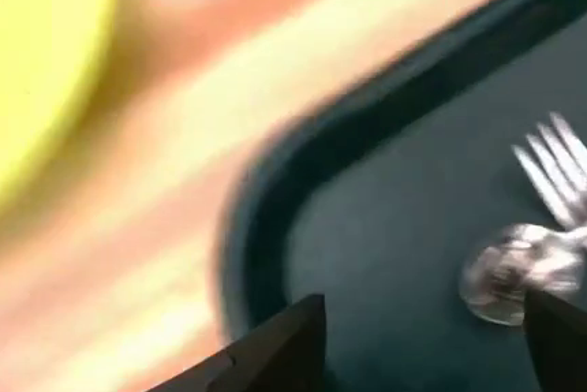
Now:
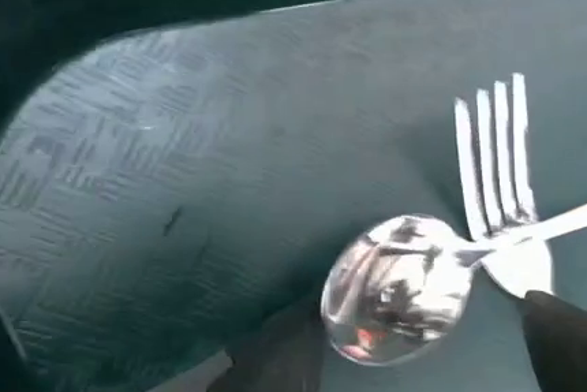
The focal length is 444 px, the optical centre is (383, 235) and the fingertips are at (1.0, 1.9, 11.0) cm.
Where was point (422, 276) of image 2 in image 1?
[531, 263]
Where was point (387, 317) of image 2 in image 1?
[504, 288]
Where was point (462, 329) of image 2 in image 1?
[585, 297]
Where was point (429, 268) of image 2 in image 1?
[535, 257]
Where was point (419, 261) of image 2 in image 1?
[526, 254]
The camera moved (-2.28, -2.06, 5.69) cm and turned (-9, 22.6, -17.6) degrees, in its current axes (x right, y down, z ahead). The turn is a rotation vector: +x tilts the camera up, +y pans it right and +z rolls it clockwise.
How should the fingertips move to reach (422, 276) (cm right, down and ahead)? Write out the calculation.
Same point in image 1: (531, 263)
Lens distortion: small
With the camera's turn undone = (531, 263) rotated by (9, -22.6, 17.6) degrees = (349, 209)
Shift in x = 349 − 422 = -73 px
Pixels from centre = 349 − 383 = -34 px
Depth = (focal length × move right − pixels from centre × move ahead) ÷ shift = (444 × (-2.28) − (-34) × 5.69) ÷ (-73) = (-1012.32 − (-193.46)) ÷ (-73) = -818.86 ÷ (-73) = 11.2 cm
Right of the camera = (x − centre x) × depth ÷ focal length = (422 − 383) × 11.2 ÷ 444 = 1.0 cm
Down from the camera = (y − centre y) × depth ÷ focal length = (276 − 235) × 11.2 ÷ 444 = 1.0 cm
Offset = (right, down, depth) − fingertips = (1.0, 1.0, 11.2) − (1.0, 1.9, 11.0) = (0.0, -0.9, 0.2) cm
If I closed now, would that point be between the fingertips? maybe
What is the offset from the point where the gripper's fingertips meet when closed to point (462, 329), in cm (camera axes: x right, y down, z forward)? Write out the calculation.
Same point in image 1: (585, 297)
Lens distortion: small
With the camera's turn undone = (585, 297) rotated by (9, -22.6, 17.6) degrees = (383, 252)
Shift in x = 383 − 462 = -79 px
Pixels from centre = 383 − 383 = 0 px
Depth = (focal length × move right − pixels from centre × move ahead) ÷ shift = (444 × (-2.28) − 0 × 5.69) ÷ (-79) = (-1012.32 − 0) ÷ (-79) = -1012.32 ÷ (-79) = 12.8 cm
Right of the camera = (x − centre x) × depth ÷ focal length = (462 − 383) × 12.8 ÷ 444 = 2.3 cm
Down from the camera = (y − centre y) × depth ÷ focal length = (329 − 235) × 12.8 ÷ 444 = 2.7 cm
Offset = (right, down, depth) − fingertips = (2.3, 2.7, 12.8) − (1.0, 1.9, 11.0) = (1.3, 0.8, 1.8) cm
If I closed now, would that point be between the fingertips? maybe
